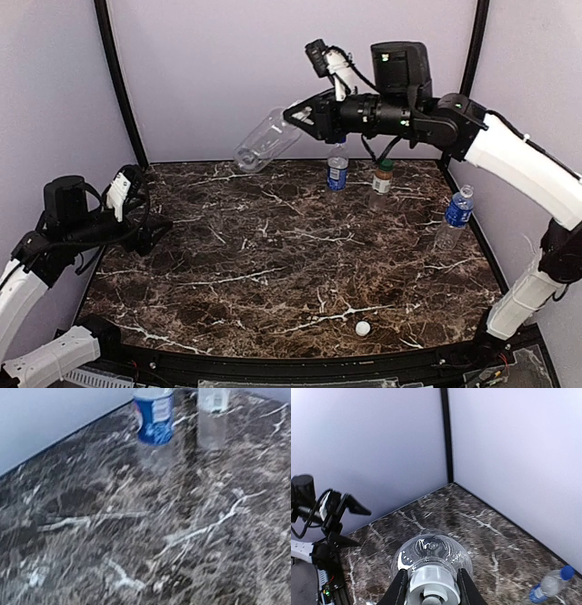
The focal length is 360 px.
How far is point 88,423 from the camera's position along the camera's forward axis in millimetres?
797

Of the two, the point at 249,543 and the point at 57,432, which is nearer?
the point at 249,543

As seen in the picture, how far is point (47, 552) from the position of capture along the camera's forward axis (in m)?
0.471

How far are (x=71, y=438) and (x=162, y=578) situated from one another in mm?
394

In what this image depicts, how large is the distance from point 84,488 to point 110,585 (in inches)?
7.96

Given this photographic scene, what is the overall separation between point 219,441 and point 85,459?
0.817 ft

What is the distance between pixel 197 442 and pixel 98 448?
7.40 inches

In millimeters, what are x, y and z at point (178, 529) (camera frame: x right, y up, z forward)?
(47, -46, 498)

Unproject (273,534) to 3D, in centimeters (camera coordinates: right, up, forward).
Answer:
(18.3, -4.8, 48.7)

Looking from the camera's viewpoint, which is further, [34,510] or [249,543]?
[34,510]

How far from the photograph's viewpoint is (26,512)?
53.9 cm

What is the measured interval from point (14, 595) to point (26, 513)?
6.22 inches

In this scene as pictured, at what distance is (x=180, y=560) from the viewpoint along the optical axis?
455 mm

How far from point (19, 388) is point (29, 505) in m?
0.235

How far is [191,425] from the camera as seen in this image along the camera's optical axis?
0.727m

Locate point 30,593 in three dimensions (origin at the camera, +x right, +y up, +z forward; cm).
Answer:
(-14.3, -12.1, 41.8)

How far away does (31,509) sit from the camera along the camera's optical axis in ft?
1.785

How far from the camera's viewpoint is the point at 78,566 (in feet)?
1.479

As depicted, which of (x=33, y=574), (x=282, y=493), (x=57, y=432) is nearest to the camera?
(x=33, y=574)

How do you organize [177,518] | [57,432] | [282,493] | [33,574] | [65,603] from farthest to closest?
[57,432] > [282,493] > [177,518] > [33,574] > [65,603]

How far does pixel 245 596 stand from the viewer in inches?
16.06

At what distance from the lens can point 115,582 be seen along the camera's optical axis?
1.408ft

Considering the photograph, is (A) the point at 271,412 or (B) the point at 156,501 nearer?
(B) the point at 156,501
